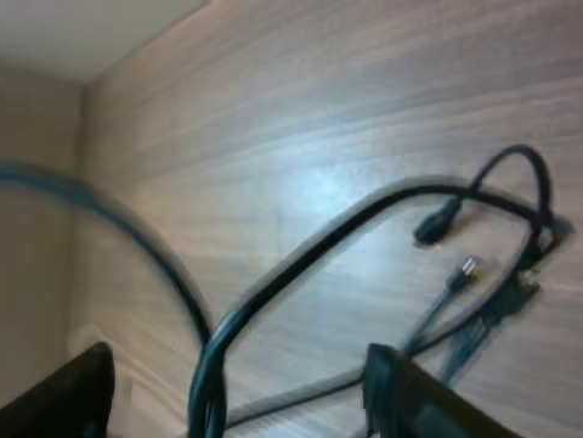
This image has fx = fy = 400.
Query: How far must the fingertips go to be at the small plug at [431, 231] in cm? Tell me briefly.
Result: From the fingertips, the distance to the small plug at [431, 231] comes to 28.3 cm.
